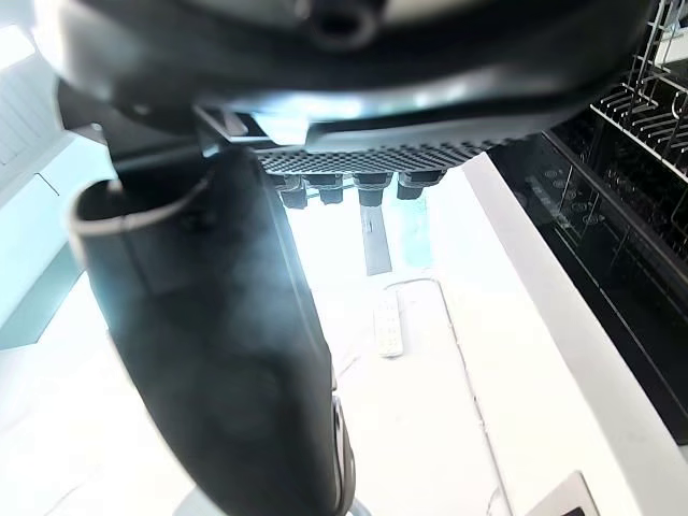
How much extra distance from the camera does the spot at pixel (x=554, y=334) have compared with the spot at pixel (x=170, y=355)?
about 219 mm
Work out how far the spot at pixel (x=61, y=445) is from the camera's viewpoint.
about 844 mm
How far away from the viewer does the spot at pixel (x=272, y=304) sit?
about 56 mm
the spot at pixel (x=299, y=428) further than 40 mm from cam
True or false?
true
Work out whether the spot at pixel (x=206, y=439) or the spot at pixel (x=31, y=382) is the more distant one.
the spot at pixel (x=31, y=382)
